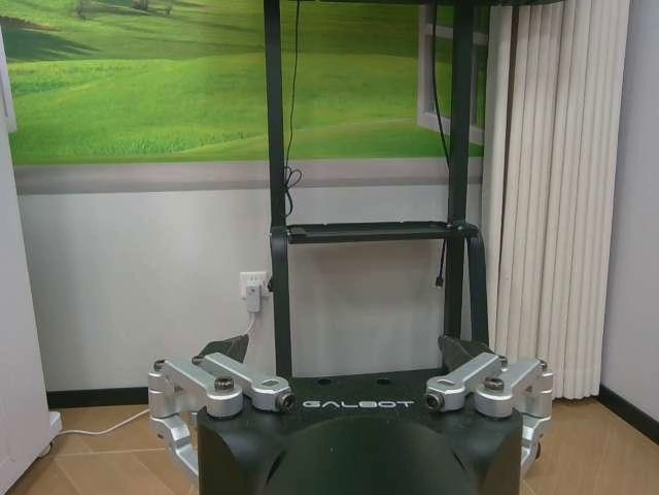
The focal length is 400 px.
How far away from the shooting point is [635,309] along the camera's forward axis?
45.40 inches

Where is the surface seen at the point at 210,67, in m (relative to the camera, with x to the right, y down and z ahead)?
(-0.329, -0.529, 1.159)

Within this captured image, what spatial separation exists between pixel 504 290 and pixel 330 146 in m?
0.675

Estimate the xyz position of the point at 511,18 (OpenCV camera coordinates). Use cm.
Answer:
(50.6, -63.0, 108.3)

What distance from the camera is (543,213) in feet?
3.831

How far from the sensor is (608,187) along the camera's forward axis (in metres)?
1.163

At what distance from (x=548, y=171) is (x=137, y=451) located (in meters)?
1.393

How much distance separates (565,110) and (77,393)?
1.714 meters

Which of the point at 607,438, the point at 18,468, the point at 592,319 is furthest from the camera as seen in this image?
the point at 592,319

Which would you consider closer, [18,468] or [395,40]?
[18,468]

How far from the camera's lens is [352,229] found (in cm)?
109.0

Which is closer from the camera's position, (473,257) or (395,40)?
(473,257)

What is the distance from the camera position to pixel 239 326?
1305mm

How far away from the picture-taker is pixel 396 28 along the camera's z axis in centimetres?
117.8

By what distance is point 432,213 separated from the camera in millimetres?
1293

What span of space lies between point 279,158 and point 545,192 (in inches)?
30.16

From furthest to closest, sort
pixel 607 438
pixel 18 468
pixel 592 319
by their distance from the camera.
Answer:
pixel 592 319 → pixel 607 438 → pixel 18 468

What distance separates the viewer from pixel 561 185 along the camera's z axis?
3.783ft

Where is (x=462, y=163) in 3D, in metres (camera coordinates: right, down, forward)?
(0.394, -0.248, 1.146)

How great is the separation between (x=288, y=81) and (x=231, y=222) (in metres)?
0.451

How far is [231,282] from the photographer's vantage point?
50.28 inches

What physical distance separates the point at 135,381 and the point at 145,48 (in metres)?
1.021
